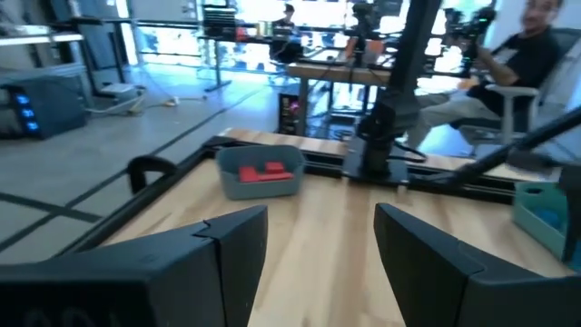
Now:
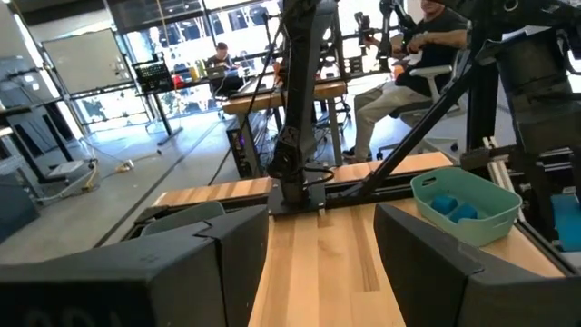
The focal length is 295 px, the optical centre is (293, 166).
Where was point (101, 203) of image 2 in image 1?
[141, 130]
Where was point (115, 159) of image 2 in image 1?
[163, 92]
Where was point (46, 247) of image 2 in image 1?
[86, 154]
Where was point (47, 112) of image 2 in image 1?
[114, 30]
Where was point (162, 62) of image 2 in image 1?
[233, 10]
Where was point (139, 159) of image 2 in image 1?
[185, 99]
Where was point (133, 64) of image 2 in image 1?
[204, 5]
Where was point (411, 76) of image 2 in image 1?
[486, 91]
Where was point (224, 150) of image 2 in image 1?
[266, 113]
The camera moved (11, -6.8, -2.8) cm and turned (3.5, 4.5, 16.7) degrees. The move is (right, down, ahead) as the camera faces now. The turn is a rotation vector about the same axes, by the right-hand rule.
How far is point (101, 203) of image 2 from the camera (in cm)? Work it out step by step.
Same point in image 1: (141, 130)
Lens distortion: small
With the camera's turn undone = (141, 130) rotated by (-3.5, -4.5, -16.7) degrees = (109, 197)
Shift in x = 109 - 101 = 8 px, too small to triangulate
Estimated depth ≈ 285.8 cm
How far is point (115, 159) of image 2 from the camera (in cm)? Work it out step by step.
Same point in image 1: (163, 92)
Lens distortion: small
With the camera's turn undone = (163, 92) rotated by (-3.5, -4.5, -16.7) degrees = (122, 153)
Shift in x = 122 - 115 = 7 px, too small to triangulate
Estimated depth ≈ 386.3 cm
